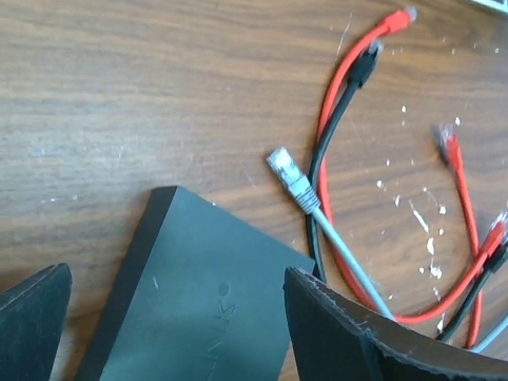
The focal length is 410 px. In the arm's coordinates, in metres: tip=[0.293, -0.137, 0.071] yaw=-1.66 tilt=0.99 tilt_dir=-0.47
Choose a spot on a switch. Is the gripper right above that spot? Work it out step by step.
Switch: at (182, 342)
Going straight down, the gripper lands at: (133, 265)
Gap right in the image ~ 0.023 m
Gap up in the image ~ -0.036 m
Image right, in the arm's axes = (cos(yaw), sin(yaw)) = (cos(-1.66), sin(-1.66)) = (-0.089, -0.996)
Image up, in the arm's axes = (-sin(yaw), cos(yaw)) = (0.996, -0.089)
Move = gap right * image right + gap up * image up = 0.023 * (-0.089, -0.996) + (-0.036) * (0.996, -0.089) = (-0.038, -0.020) m
Target = tip + move = (0.293, -0.137) + (-0.038, -0.020) = (0.255, -0.157) m
Distance to move = sqrt((-0.038)**2 + (-0.020)**2) = 0.043 m
Lined up (within 0.02 m)? 0.043 >= 0.02, so no
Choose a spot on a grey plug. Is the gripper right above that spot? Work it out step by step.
Grey plug: at (289, 171)
Going straight down, the gripper lands at: (133, 265)
Gap right in the image ~ 0.100 m
Gap up in the image ~ 0.050 m
Image right, in the arm's axes = (cos(yaw), sin(yaw)) = (cos(-1.66), sin(-1.66)) = (-0.089, -0.996)
Image up, in the arm's axes = (-sin(yaw), cos(yaw)) = (0.996, -0.089)
Move = gap right * image right + gap up * image up = 0.100 * (-0.089, -0.996) + 0.050 * (0.996, -0.089) = (0.041, -0.104) m
Target = tip + move = (0.293, -0.137) + (0.041, -0.104) = (0.334, -0.241) m
Distance to move = sqrt(0.041**2 + (-0.104)**2) = 0.112 m
Lined up (within 0.02 m)? 0.112 >= 0.02, so no
